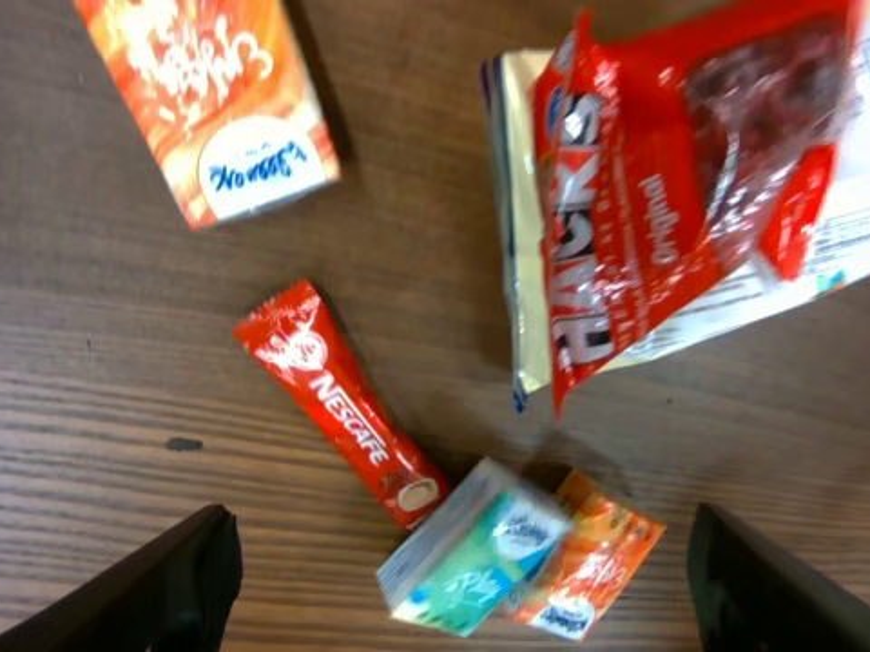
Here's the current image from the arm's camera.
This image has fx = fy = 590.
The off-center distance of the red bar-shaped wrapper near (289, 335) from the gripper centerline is 63 mm to the left.
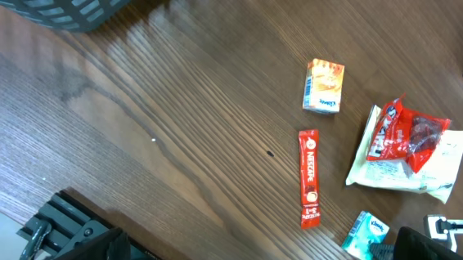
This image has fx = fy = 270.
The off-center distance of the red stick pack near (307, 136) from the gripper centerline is 71 mm to the right.
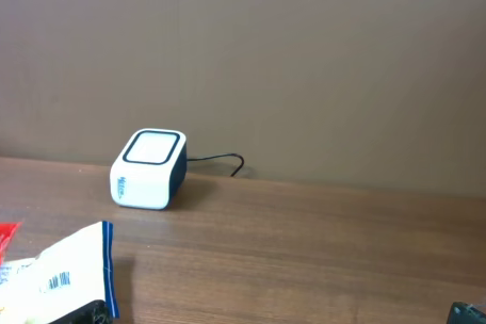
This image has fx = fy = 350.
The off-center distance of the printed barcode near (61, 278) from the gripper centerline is 194 mm to the left.
